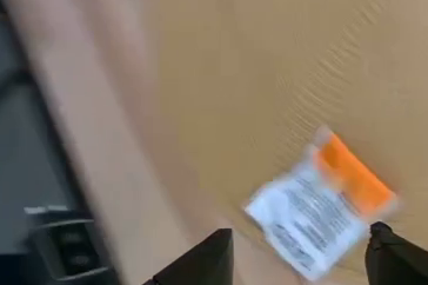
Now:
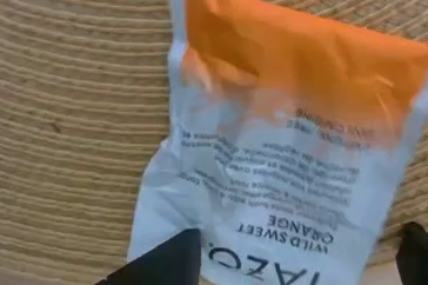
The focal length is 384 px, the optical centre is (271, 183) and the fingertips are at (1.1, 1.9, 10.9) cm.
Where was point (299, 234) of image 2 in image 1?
[315, 238]
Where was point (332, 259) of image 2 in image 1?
[322, 256]
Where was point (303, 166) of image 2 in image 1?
[333, 211]
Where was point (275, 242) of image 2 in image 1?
[304, 235]
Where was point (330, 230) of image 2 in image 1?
[328, 242]
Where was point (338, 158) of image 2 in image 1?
[346, 215]
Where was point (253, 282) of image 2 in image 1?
[284, 249]
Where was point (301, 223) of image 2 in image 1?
[318, 233]
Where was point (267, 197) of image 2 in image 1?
[312, 215]
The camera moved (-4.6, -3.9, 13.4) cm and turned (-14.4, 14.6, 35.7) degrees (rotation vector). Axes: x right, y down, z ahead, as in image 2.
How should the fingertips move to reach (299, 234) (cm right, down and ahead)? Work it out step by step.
Match in image 1: (315, 238)
Lens distortion: small
Corrected for the turn = (315, 238) rotated by (14.4, -14.6, -35.7) degrees = (217, 140)
Shift in y = 140 - 234 = -94 px
Pixels from centre = 140 - 183 = -43 px
Depth = (focal length * move down - pixels from centre * move ahead) / shift = (384 * (-3.9) - (-43) * 13.4) / (-94) = (-1497.6 - (-576.2)) / (-94) = -921.4 / (-94) = 9.8 cm
Right of the camera = (x - centre x) * depth / focal length = (299 - 271) * 9.8 / 384 = 0.7 cm
Down from the camera = (y - centre y) * depth / focal length = (234 - 183) * 9.8 / 384 = 1.3 cm
Offset = (right, down, depth) - fingertips = (0.7, 1.3, 9.8) - (1.1, 1.9, 10.9) = (-0.4, -0.6, -1.1) cm
Between the fingers? yes
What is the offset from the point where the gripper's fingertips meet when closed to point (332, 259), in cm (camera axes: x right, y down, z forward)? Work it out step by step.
Match in image 1: (322, 256)
Lens distortion: small
Corrected for the turn = (322, 256) rotated by (14.4, -14.6, -35.7) degrees = (233, 151)
Shift in y = 151 - 259 = -108 px
Pixels from centre = 151 - 183 = -32 px
Depth = (focal length * move down - pixels from centre * move ahead) / shift = (384 * (-3.9) - (-32) * 13.4) / (-108) = (-1497.6 - (-428.8)) / (-108) = -1068.8 / (-108) = 9.9 cm
Right of the camera = (x - centre x) * depth / focal length = (332 - 271) * 9.9 / 384 = 1.6 cm
Down from the camera = (y - centre y) * depth / focal length = (259 - 183) * 9.9 / 384 = 2.0 cm
Offset = (right, down, depth) - fingertips = (1.6, 2.0, 9.9) - (1.1, 1.9, 10.9) = (0.5, 0.1, -1.0) cm
Between the fingers? yes
